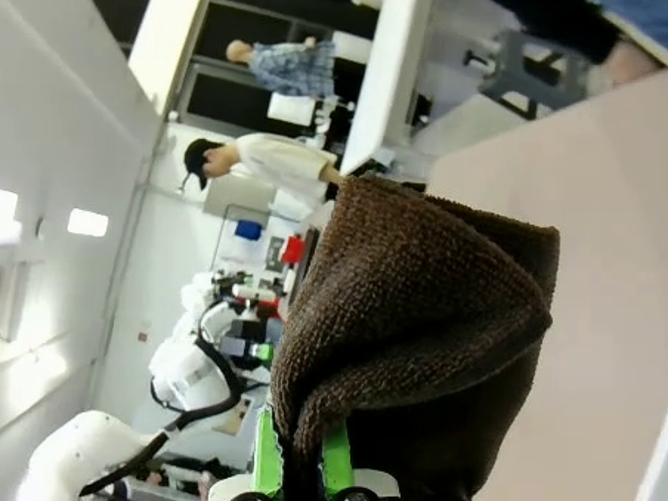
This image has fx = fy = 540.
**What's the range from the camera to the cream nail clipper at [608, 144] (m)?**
cream nail clipper not visible

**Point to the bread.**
not visible

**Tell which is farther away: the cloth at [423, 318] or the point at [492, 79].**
the point at [492, 79]

